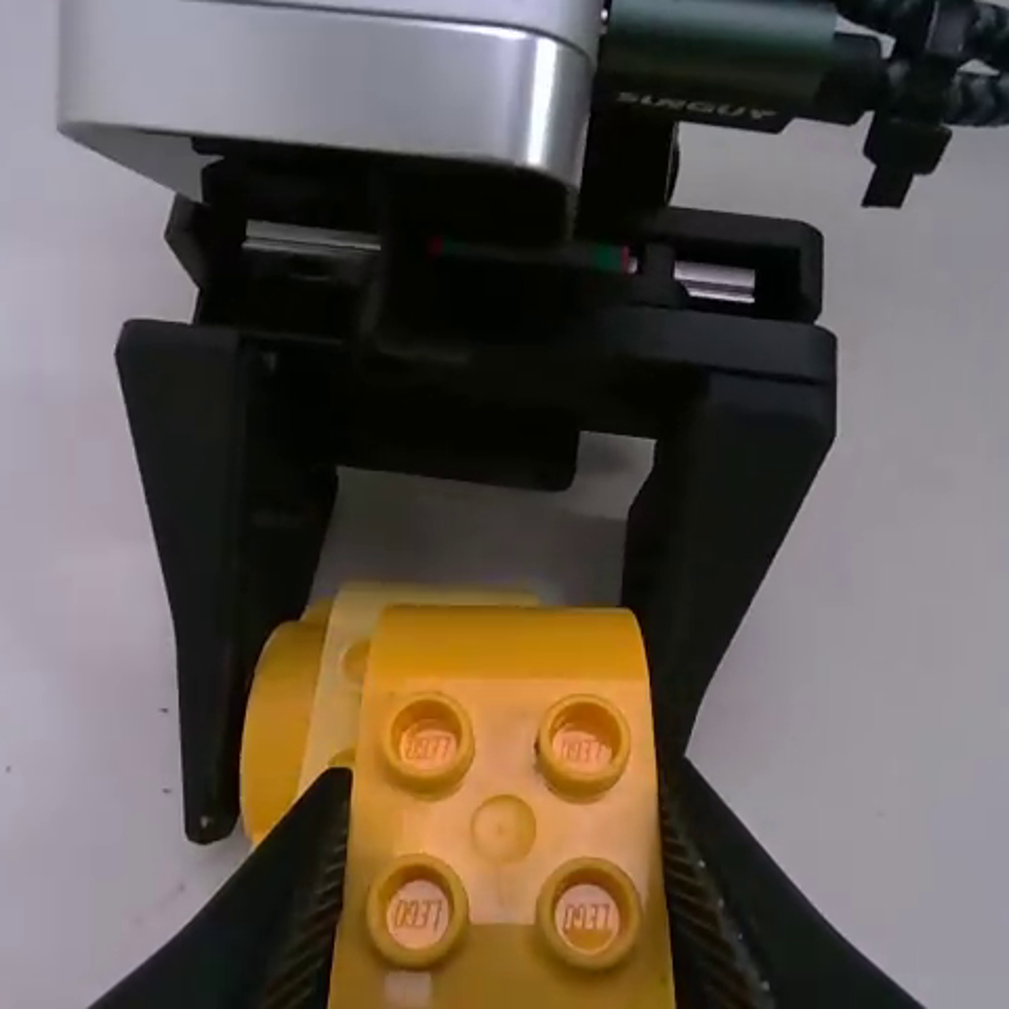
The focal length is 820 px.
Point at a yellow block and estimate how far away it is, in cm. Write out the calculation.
Location: (503, 860)
Opposite edges: (352, 808), (656, 808)
Apparent size = 656 - 352 = 304 px
Physical size ≈ 3.0 cm
Depth = focal length × physical size / apparent size = 820 × 3.0 / 304 = 8.1 cm
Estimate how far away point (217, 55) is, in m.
0.061
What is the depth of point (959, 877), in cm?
14.2
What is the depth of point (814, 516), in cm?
18.9
